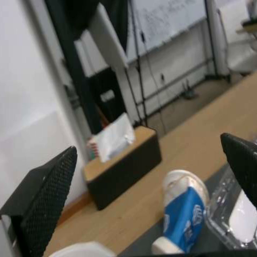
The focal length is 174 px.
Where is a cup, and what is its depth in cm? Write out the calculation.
Position in the image: (183, 214)
Opposite edges: (163, 210), (204, 218)
Span in the image = sqrt((204 - 163)**2 + (218 - 210)**2) = 42 px
Real span ~ 7.4 cm
Depth = focal length * real span / span in the image = 174 * 7.4 / 42 = 30.7 cm
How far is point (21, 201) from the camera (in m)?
0.073
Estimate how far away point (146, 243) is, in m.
0.359
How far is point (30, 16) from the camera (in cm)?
42.7
